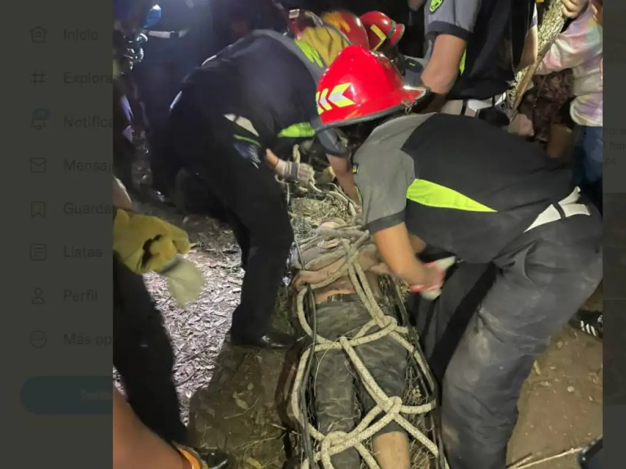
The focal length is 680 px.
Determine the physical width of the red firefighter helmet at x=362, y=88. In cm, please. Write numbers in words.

twenty-four centimetres

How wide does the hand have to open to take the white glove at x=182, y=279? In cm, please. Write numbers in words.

twelve centimetres

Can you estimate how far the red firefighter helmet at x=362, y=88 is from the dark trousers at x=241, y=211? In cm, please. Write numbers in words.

fifty-seven centimetres

